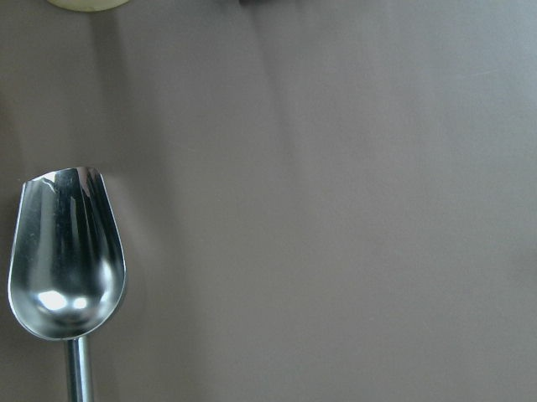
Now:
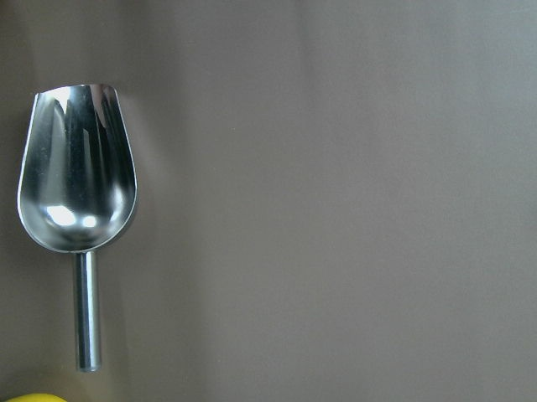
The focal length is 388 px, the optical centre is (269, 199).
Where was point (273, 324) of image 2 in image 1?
[270, 391]
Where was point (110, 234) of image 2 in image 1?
[102, 316]
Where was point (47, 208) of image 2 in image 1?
[38, 295]
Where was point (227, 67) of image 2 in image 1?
[208, 141]
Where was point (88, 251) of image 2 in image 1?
[80, 337]
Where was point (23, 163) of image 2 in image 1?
[13, 251]
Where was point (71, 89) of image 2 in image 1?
[58, 173]
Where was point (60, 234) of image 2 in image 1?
[52, 319]
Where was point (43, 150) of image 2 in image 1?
[32, 236]
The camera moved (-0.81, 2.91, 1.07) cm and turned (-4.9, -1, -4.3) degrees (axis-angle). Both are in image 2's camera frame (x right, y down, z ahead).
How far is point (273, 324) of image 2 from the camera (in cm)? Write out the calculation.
In image 1: (270, 391)
Lens distortion: small
Without the rotation = (270, 391) rotated by (4.9, 1, 4.3) degrees = (264, 351)
Disparity in y = 351 − 324 = 27 px
Pixels from centre = 351 − 199 = 152 px
Depth = (focal length × move down − pixels from centre × move ahead) ÷ disparity = (388 × 2.91 − 152 × 1.07) ÷ 27 = (1129.08 − 162.64) ÷ 27 = 966.44 ÷ 27 = 35.8 cm
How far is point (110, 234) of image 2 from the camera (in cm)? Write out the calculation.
In image 1: (102, 316)
Lens distortion: small
Without the rotation = (102, 316) rotated by (4.9, 1, 4.3) degrees = (106, 268)
Disparity in y = 268 − 234 = 34 px
Pixels from centre = 268 − 199 = 69 px
Depth = (focal length × move down − pixels from centre × move ahead) ÷ disparity = (388 × 2.91 − 69 × 1.07) ÷ 34 = (1129.08 − 73.83) ÷ 34 = 1055.25 ÷ 34 = 31.0 cm
